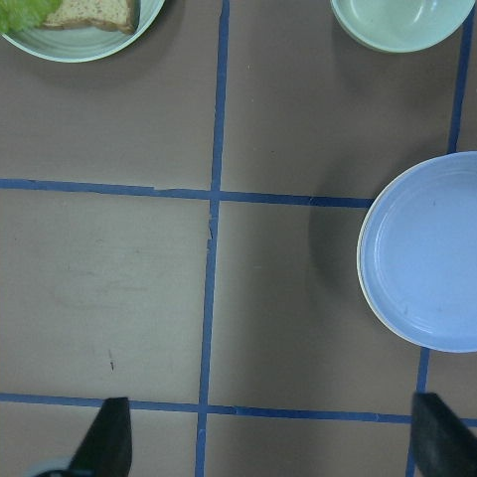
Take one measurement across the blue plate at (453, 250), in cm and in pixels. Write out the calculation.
Real size ≈ 20.1 cm
Edge pixels: (452, 154), (452, 351)
Apparent size = 351 - 154 = 197 px
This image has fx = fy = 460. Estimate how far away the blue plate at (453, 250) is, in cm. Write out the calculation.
Depth = focal length × real size / apparent size = 460 × 20.1 / 197 = 46.9 cm
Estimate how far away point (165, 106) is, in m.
0.471
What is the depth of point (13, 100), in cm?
47.0
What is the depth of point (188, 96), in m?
0.470
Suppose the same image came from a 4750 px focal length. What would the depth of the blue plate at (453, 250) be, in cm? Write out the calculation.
Depth = focal length × real size / apparent size = 4750 × 20.1 / 197 = 484.6 cm
